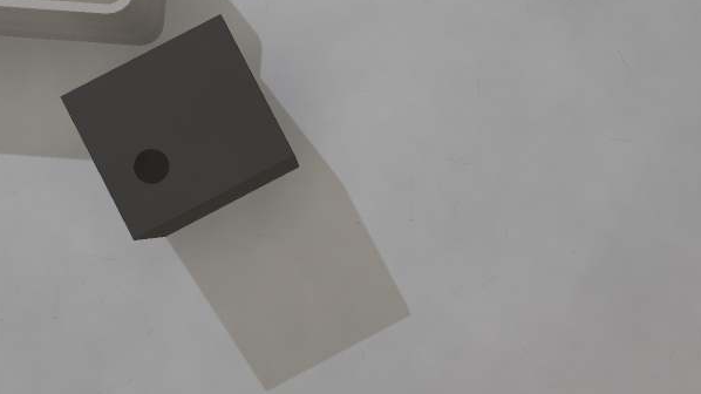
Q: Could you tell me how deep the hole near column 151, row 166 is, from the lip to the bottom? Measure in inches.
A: 0.7
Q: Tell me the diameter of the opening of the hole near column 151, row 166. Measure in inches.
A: 0.6
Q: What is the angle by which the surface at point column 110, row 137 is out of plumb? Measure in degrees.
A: 90
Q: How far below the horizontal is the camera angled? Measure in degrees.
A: 87
